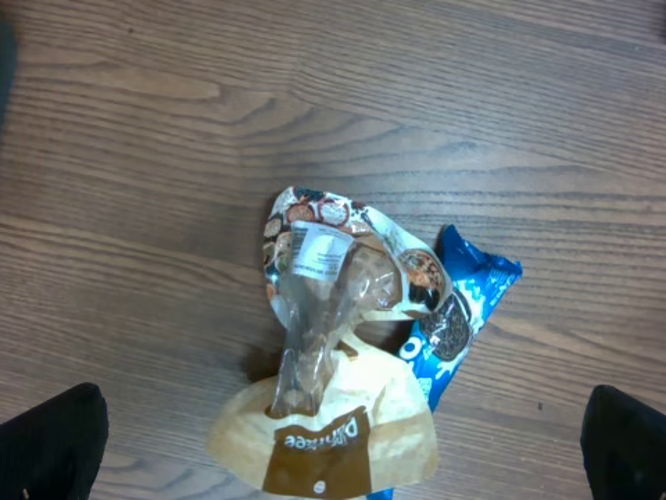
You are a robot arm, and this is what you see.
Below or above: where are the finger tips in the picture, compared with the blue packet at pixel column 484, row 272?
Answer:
Below.
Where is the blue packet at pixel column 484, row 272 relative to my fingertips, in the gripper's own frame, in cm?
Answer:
Right by 9.8 centimeters / down by 7.2 centimeters / forward by 19.2 centimeters.
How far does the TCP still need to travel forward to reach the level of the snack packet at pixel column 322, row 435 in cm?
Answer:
13.8 centimeters.
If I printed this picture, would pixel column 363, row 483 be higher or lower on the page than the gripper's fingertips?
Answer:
Lower.
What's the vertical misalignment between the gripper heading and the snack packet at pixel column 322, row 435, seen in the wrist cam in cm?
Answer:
Down by 16.2 centimeters.
